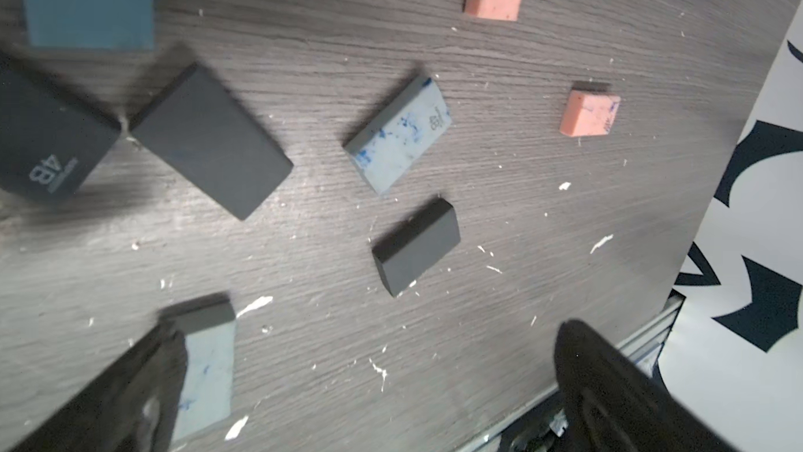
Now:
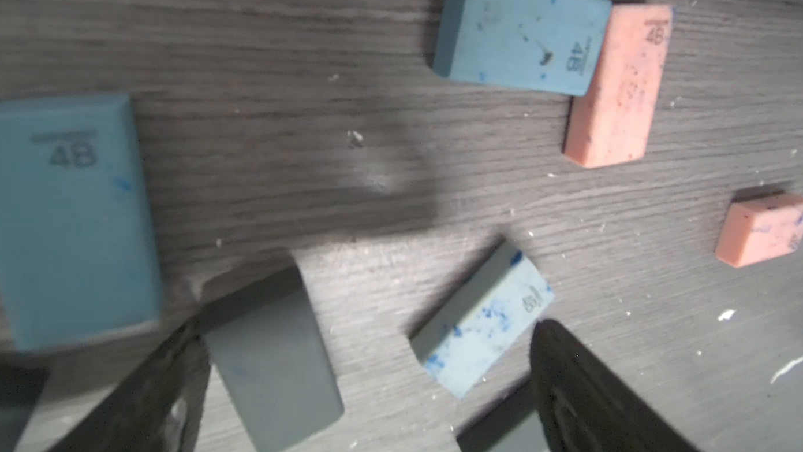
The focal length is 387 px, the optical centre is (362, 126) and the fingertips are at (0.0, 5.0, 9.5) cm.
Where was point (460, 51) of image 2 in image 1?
out of view
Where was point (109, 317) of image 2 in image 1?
[114, 35]
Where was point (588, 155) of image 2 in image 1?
[480, 7]
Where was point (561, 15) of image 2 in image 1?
out of view
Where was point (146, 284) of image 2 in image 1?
[147, 11]
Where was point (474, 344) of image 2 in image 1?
[393, 148]
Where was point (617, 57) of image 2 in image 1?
out of view
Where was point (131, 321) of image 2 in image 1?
[131, 46]
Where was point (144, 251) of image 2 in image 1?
out of view
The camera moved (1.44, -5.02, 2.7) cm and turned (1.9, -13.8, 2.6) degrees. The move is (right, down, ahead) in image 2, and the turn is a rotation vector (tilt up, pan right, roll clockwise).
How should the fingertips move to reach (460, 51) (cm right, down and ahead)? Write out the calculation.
Match in image 1: out of view, so can't triangulate
Depth by eye ≈ 8.8 cm
Right of the camera = (x − centre x) × depth / focal length = (460 − 362) × 8.8 / 387 = 2.2 cm
Down from the camera = (y − centre y) × depth / focal length = (51 − 126) × 8.8 / 387 = -1.7 cm
From the fingertips = (right, down, depth) − fingertips = (2.2, -1.7, 8.8) − (0.0, 5.0, 9.5) = (2.2, -6.7, -0.7) cm
Between the fingers? no
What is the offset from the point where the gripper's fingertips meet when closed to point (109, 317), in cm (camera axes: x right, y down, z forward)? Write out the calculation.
Match in image 1: (114, 35)
Lens distortion: small
With the camera's turn undone = (114, 35) rotated by (-1.9, 13.8, -2.6) degrees = (228, 66)
Parallax in y = 66 − 317 = -251 px
Pixels from centre = 66 − 126 = -60 px
Depth = (focal length × move down − pixels from centre × move ahead) / parallax = (387 × (-5.02) − (-60) × 2.7) / (-251) = (-1942.74 − (-162)) / (-251) = -1780.74 / (-251) = 7.1 cm
Right of the camera ≈ -4.7 cm
Down from the camera ≈ 3.3 cm
From the fingertips = (right, down, depth) − fingertips = (-4.7, 3.3, 7.1) − (0.0, 5.0, 9.5) = (-4.7, -1.7, -2.4) cm
Between the fingers? no
